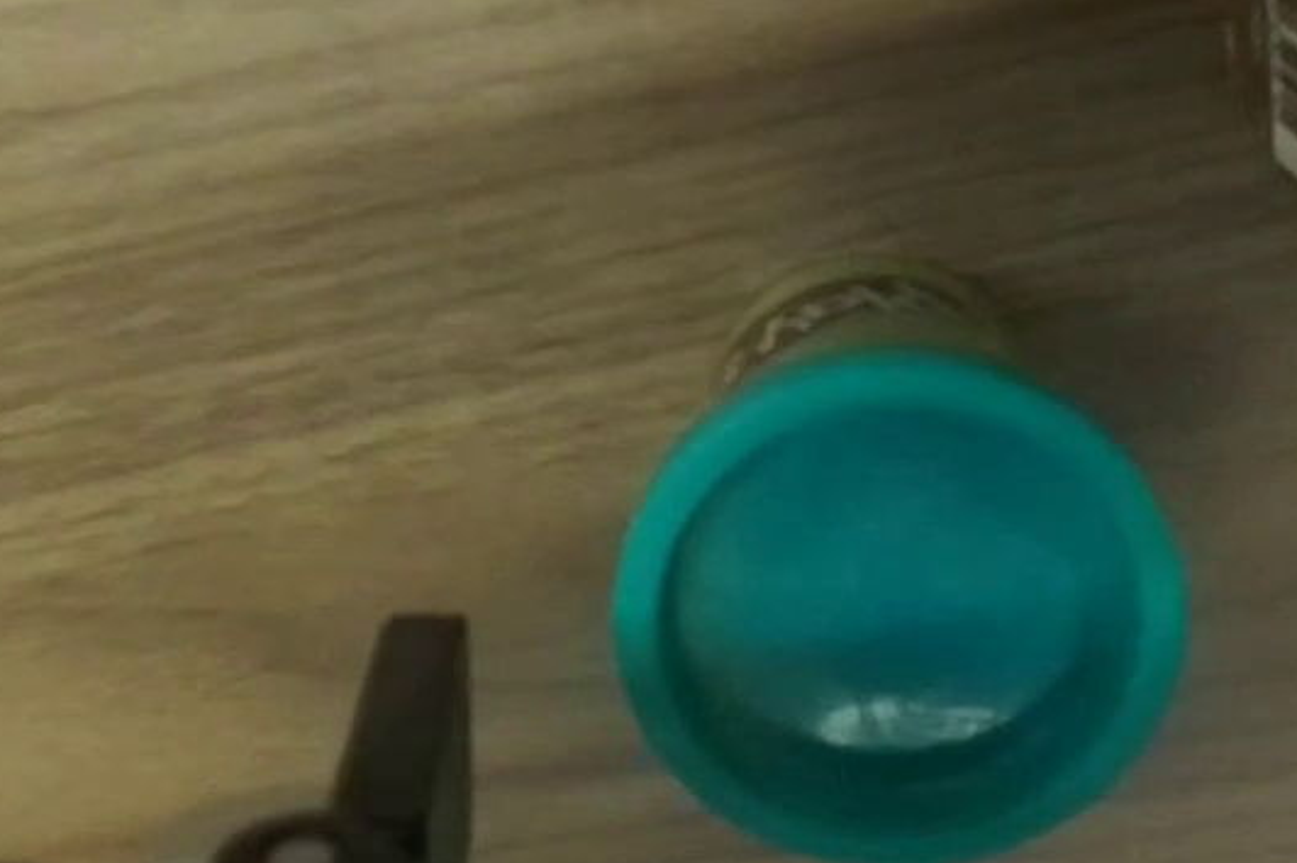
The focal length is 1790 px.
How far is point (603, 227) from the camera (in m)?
0.20
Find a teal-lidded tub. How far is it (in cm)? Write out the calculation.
Location: (900, 605)
Edges: (705, 416), (1089, 807)
Size in the image = sqrt((1089 - 705)**2 + (807 - 416)**2) = 548 px
True size ~ 5.1 cm
Distance from the camera = focal length * true size / size in the image = 1790 * 5.1 / 548 = 16.7 cm
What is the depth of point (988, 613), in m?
0.16
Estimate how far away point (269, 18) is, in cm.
19.7
